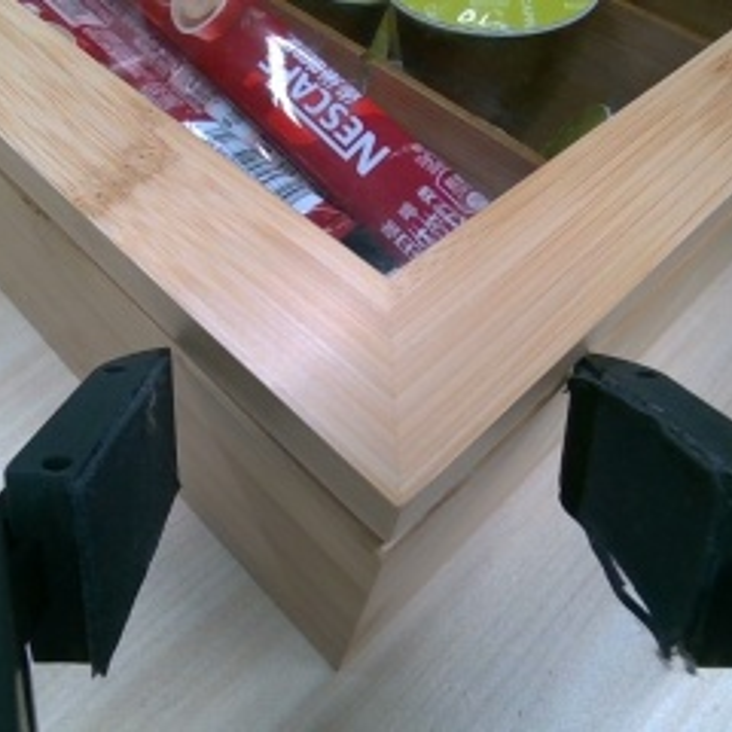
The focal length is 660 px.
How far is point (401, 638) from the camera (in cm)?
14.7
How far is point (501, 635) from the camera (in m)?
0.148
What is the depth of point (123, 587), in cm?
7.4
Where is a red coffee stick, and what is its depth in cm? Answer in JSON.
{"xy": [385, 178], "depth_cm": 14.2}
